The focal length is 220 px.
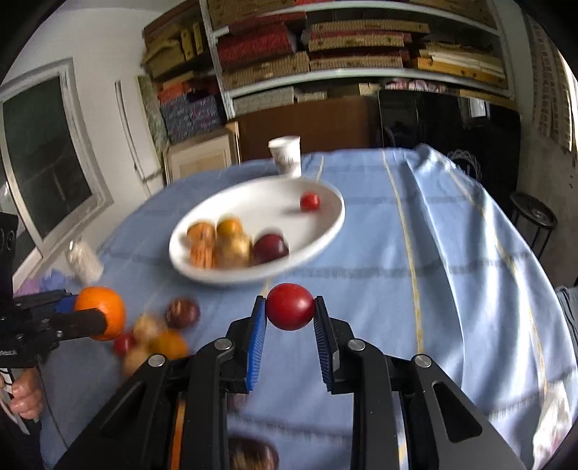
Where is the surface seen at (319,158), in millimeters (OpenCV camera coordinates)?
(75, -229, 545)

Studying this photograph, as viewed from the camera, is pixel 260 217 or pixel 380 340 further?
pixel 260 217

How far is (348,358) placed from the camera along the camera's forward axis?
7.5 cm

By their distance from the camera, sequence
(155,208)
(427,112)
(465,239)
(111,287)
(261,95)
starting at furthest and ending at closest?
(261,95), (427,112), (155,208), (111,287), (465,239)

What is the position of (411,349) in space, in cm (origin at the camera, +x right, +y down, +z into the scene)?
(10.1, 8.5, 15.1)

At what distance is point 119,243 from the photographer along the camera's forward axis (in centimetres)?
41.9

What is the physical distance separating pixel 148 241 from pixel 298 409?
0.42 metres

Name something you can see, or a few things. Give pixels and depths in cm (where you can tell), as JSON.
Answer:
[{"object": "red tomato", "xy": [289, 306], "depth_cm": 11.3}, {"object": "cabinet", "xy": [307, 123], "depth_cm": 114.5}, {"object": "paper cup", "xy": [285, 155], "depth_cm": 46.3}, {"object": "blue tablecloth", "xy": [451, 289], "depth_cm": 17.0}, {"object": "small white bottle", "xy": [83, 261]}]

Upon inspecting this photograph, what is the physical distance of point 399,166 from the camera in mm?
452

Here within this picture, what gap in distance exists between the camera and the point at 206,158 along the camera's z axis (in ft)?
4.36

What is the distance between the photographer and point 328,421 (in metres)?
0.12

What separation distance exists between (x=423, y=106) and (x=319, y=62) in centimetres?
61.6

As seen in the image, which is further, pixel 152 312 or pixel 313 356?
pixel 152 312

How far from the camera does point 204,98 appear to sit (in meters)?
1.23

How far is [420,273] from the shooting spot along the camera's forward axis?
0.21 meters

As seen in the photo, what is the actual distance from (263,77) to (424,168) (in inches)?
44.23

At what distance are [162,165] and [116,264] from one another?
1454 mm

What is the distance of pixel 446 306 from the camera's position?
164 millimetres
